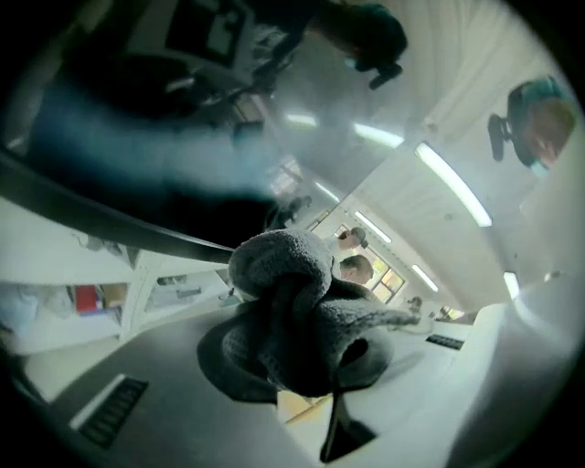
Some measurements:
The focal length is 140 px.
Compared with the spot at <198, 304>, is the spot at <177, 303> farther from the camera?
no
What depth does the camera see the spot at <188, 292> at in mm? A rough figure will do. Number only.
652
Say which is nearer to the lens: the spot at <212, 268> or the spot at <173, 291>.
spot at <173, 291>
